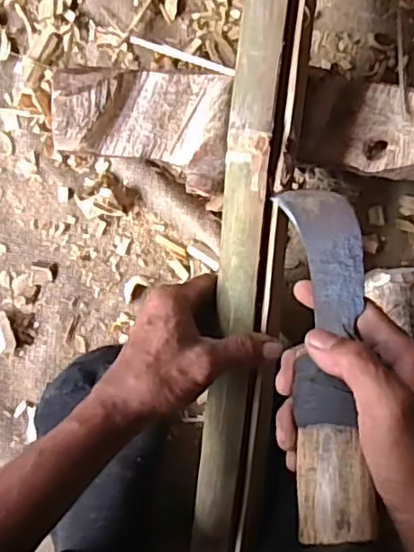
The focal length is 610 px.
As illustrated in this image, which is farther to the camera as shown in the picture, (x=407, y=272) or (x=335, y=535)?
(x=407, y=272)

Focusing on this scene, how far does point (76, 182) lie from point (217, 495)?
0.944ft

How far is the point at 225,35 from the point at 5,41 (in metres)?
0.19

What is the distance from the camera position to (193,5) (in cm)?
53.4

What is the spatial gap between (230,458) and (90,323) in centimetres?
17.0

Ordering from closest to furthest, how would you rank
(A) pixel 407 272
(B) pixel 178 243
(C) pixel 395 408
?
(C) pixel 395 408
(A) pixel 407 272
(B) pixel 178 243

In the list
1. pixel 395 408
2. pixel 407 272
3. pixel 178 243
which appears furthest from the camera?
pixel 178 243

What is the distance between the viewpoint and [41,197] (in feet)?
1.76

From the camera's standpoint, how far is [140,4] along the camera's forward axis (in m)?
0.53

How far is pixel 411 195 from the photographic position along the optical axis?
0.54 m

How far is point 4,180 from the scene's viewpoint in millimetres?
538

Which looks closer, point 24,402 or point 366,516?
point 366,516

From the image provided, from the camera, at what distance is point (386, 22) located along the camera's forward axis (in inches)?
21.01

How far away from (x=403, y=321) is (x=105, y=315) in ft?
0.83

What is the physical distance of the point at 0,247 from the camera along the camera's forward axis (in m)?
0.54

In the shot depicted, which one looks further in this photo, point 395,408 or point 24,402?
point 24,402

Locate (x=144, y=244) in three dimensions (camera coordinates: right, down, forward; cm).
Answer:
(-5.5, -2.7, 54.3)

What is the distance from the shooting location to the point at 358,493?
338mm

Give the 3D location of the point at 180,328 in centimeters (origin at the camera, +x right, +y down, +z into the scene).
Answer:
(-1.9, 3.8, 44.2)

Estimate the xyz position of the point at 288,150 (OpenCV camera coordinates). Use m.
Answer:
(0.061, -0.092, 0.455)

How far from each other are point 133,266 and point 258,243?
0.13 meters

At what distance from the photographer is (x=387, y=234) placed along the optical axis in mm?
543

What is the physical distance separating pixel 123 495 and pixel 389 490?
237mm
